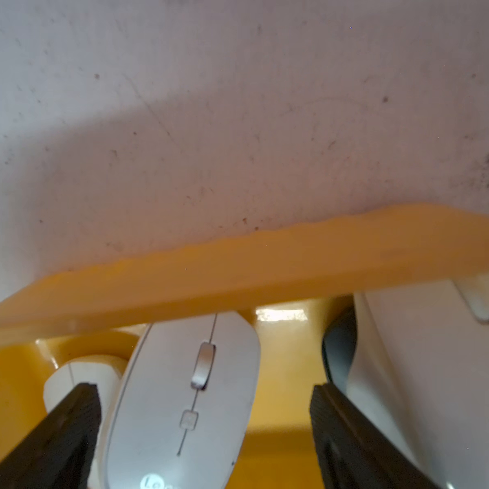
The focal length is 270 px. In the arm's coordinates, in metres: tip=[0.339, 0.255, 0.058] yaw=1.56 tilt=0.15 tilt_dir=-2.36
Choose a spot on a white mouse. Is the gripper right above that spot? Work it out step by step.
White mouse: at (181, 410)
Spot straight below the gripper: (222, 359)
Gap right in the picture ≈ -0.015 m
Gap up in the picture ≈ -0.013 m
Picture right, in the arm's axes = (cos(yaw), sin(yaw)) = (cos(1.56), sin(1.56)) = (0.011, 1.000)
Picture up, in the arm's axes = (-sin(yaw), cos(yaw)) = (-1.000, 0.011)
Move = gap right × picture right + gap up × picture up = -0.015 × (0.011, 1.000) + (-0.013) × (-1.000, 0.011) = (0.013, -0.015) m
New position = tip + move = (0.339, 0.255) + (0.013, -0.015) = (0.352, 0.240) m
Distance to move = √(0.013² + (-0.015)²) = 0.01985 m
Lined up (within 0.02 m)? 0.01985 < 0.02, so yes
